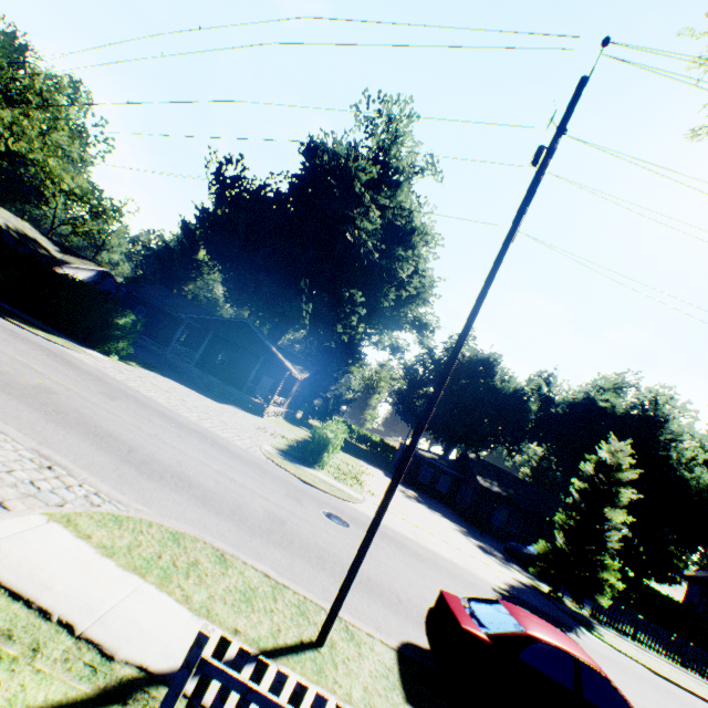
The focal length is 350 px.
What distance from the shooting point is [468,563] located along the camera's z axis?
52.6 feet

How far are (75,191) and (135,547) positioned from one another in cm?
7198

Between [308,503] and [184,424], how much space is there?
6333mm

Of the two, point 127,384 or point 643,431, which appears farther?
point 643,431

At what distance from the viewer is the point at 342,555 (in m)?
9.86

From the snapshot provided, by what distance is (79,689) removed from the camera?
136 inches

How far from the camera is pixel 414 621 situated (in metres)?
8.28

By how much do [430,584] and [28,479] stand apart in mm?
10781

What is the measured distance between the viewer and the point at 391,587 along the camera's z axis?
30.9 ft

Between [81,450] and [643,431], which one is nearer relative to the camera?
[81,450]

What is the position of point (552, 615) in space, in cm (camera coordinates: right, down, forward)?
(829, 1092, 1477)

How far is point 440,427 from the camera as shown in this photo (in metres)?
56.4

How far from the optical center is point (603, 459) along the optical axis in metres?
18.9

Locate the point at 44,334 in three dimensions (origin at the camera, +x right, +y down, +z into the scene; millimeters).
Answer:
(-15544, -973, 17797)

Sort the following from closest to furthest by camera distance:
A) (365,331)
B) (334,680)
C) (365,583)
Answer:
(334,680)
(365,583)
(365,331)

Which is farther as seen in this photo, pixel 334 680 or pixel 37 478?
pixel 37 478

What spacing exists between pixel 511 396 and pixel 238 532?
1956 inches

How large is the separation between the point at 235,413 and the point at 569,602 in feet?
74.9

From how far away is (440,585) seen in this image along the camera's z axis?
11.5 m

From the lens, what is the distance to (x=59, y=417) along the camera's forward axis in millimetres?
9258

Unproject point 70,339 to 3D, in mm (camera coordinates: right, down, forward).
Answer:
(-16069, -846, 20047)

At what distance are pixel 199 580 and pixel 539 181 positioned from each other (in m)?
9.14

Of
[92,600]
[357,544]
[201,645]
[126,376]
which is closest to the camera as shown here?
[201,645]
